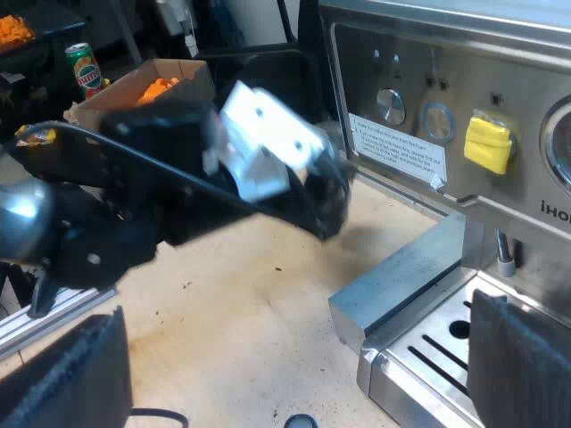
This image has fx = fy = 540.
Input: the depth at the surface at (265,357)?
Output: Looking through the camera, the surface at (265,357) is about 51.6 cm away.
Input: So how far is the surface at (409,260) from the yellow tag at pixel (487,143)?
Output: The distance from the surface at (409,260) to the yellow tag at pixel (487,143) is 28.6 cm.
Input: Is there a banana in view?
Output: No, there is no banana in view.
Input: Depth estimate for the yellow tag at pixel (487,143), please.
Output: The z-distance from the camera to the yellow tag at pixel (487,143) is 22.6 cm.
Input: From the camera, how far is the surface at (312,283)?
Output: In camera coordinates, the surface at (312,283) has a depth of 57.8 cm.
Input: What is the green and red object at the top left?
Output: It is a drink can.
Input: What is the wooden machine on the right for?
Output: The machine on the right is metal, not wooden, and it looks like a coffee machine.
